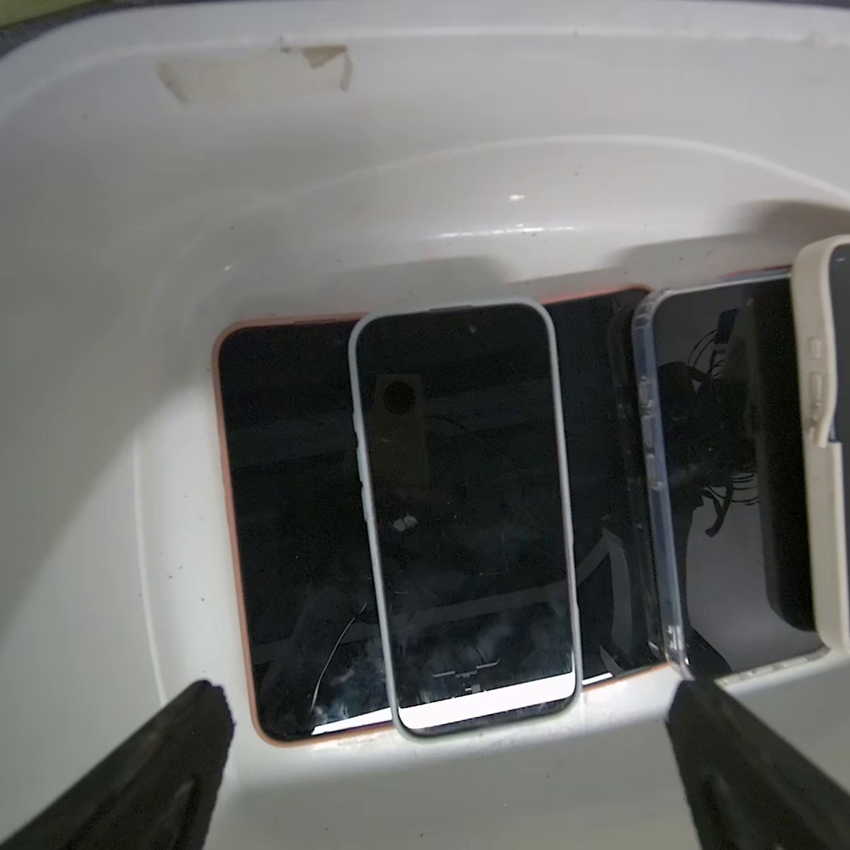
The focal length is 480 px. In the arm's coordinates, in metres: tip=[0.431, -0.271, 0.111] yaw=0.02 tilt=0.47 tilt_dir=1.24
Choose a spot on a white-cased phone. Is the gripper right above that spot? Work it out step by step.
White-cased phone: at (465, 514)
Going straight down, the gripper lands at: (412, 574)
Gap right in the picture ≈ 0.019 m
Gap up in the picture ≈ 0.020 m
Picture right, in the arm's axes = (cos(yaw), sin(yaw)) = (cos(0.02), sin(0.02)) = (1.000, 0.020)
Picture up, in the arm's axes = (-sin(yaw), cos(yaw)) = (-0.020, 1.000)
Move = gap right × picture right + gap up × picture up = 0.019 × (1.000, 0.020) + 0.020 × (-0.020, 1.000) = (0.019, 0.020) m
Target = tip + move = (0.431, -0.271) + (0.019, 0.020) = (0.450, -0.251) m
Length of the move = √(0.019² + 0.020²) = 0.028 m
Lined up (within 0.02 m)? 0.028 ≥ 0.02, so no
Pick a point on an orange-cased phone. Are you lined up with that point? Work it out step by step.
Orange-cased phone: at (287, 514)
Going straight down, the gripper lands at: (412, 574)
Gap right in the picture ≈ -0.043 m
Gap up in the picture ≈ 0.021 m
Picture right, in the arm's axes = (cos(yaw), sin(yaw)) = (cos(0.02), sin(0.02)) = (1.000, 0.020)
Picture up, in the arm's axes = (-sin(yaw), cos(yaw)) = (-0.020, 1.000)
Move = gap right × picture right + gap up × picture up = -0.043 × (1.000, 0.020) + 0.021 × (-0.020, 1.000) = (-0.043, 0.020) m
Target = tip + move = (0.431, -0.271) + (-0.043, 0.020) = (0.388, -0.251) m
Length of the move = √((-0.043)² + 0.020²) = 0.047 m
Lined up (within 0.02 m)? 0.047 ≥ 0.02, so no
